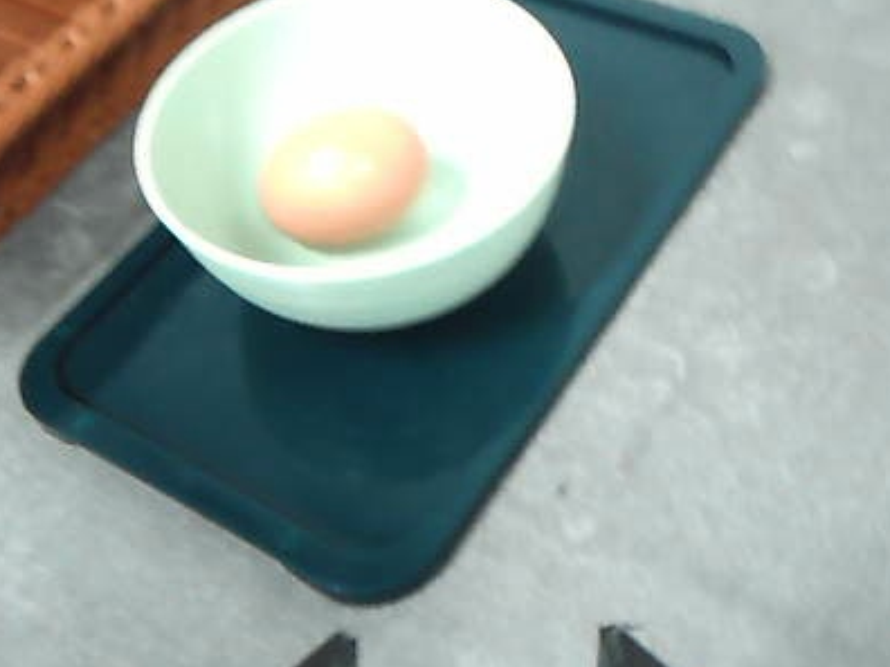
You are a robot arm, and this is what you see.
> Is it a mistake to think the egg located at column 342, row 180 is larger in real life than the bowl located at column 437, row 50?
yes
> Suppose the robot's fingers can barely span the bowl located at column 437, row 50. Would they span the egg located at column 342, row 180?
yes
